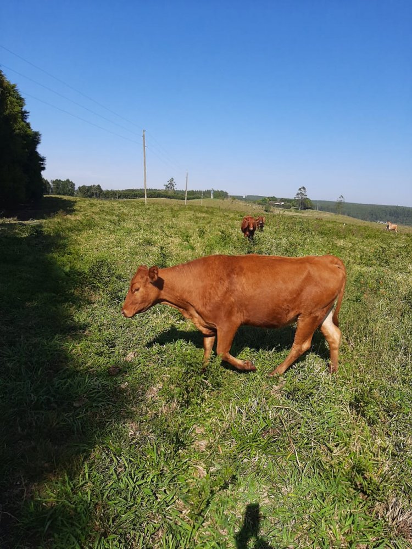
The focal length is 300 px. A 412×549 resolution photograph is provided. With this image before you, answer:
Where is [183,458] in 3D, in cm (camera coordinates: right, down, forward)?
(-25, 208, 341)

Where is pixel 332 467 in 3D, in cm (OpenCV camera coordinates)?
(137, 209, 327)

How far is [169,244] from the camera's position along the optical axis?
1363 centimetres

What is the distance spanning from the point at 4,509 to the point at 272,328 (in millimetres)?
3848

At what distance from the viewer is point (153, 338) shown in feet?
19.4

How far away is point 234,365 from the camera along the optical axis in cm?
477

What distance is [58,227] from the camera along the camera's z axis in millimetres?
15562

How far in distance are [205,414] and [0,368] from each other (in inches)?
126

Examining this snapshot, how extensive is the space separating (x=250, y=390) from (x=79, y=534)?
255 cm

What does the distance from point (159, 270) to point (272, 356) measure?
247 cm

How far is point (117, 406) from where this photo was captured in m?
4.08

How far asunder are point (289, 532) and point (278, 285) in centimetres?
286

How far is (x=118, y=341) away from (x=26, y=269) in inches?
191

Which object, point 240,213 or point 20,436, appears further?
point 240,213

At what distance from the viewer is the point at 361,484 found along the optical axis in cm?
308

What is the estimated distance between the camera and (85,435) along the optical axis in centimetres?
359

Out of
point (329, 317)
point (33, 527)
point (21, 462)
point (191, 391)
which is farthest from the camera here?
point (329, 317)

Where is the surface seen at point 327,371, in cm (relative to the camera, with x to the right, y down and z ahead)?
(196, 157, 486)

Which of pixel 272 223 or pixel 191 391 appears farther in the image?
pixel 272 223

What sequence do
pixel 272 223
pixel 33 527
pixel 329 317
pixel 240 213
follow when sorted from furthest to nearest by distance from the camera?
pixel 240 213, pixel 272 223, pixel 329 317, pixel 33 527

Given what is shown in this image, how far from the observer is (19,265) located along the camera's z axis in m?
9.13

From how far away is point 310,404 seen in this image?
4.10 meters

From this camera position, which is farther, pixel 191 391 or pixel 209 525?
pixel 191 391
